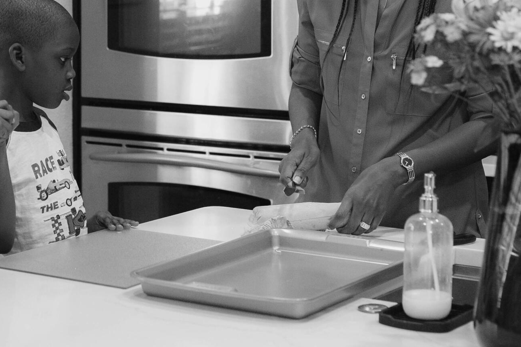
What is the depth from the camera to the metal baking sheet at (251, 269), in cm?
139.9
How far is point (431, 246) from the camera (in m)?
1.19
